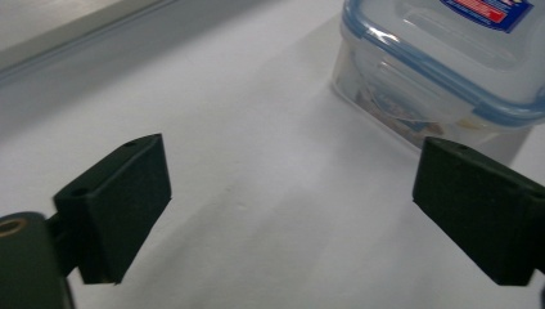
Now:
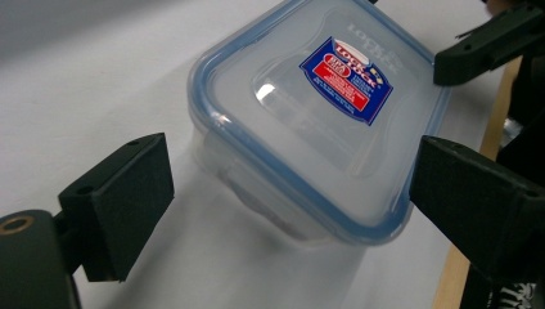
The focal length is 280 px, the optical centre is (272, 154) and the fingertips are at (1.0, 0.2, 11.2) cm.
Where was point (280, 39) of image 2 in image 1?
out of view
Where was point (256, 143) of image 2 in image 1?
[401, 43]
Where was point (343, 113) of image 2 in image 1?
[479, 24]
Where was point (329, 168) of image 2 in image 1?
[470, 62]
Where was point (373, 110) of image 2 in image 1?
[511, 22]
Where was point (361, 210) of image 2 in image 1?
[507, 93]
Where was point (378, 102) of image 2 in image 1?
[516, 16]
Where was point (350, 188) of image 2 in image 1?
[494, 77]
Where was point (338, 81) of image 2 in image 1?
[471, 2]
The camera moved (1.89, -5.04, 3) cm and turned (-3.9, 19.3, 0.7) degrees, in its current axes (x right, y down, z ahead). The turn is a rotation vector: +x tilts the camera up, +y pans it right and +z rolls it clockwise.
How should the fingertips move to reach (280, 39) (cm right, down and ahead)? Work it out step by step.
In image 1: out of view, so can't triangulate
Depth ≈ 11.5 cm
Right of the camera = (x - centre x) × depth / focal length = (280 - 272) × 11.5 / 280 = 0.3 cm
Down from the camera = (y - centre y) × depth / focal length = (39 - 154) × 11.5 / 280 = -4.7 cm
From the fingertips = (right, down, depth) - fingertips = (0.3, -4.7, 11.5) - (1.0, 0.2, 11.2) = (-0.7, -4.9, 0.3) cm
Between the fingers? no
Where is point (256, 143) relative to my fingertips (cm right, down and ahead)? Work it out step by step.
In image 1: (401, 43)
Lens distortion: small
Corrected for the turn = (401, 43) rotated by (3.9, -19.3, -0.7) degrees = (299, 30)
Parallax in y = 30 - 143 = -113 px
Pixels from centre = 30 - 154 = -124 px
Depth = (focal length × move down - pixels from centre × move ahead) / parallax = (280 × (-5.04) - (-124) × 3) / (-113) = (-1411.2 - (-372)) / (-113) = -1039.2 / (-113) = 9.2 cm
Right of the camera = (x - centre x) × depth / focal length = (256 - 272) × 9.2 / 280 = -0.5 cm
Down from the camera = (y - centre y) × depth / focal length = (143 - 154) × 9.2 / 280 = -0.4 cm
From the fingertips = (right, down, depth) - fingertips = (-0.5, -0.4, 9.2) - (1.0, 0.2, 11.2) = (-1.5, -0.6, -2.0) cm
Between the fingers? maybe
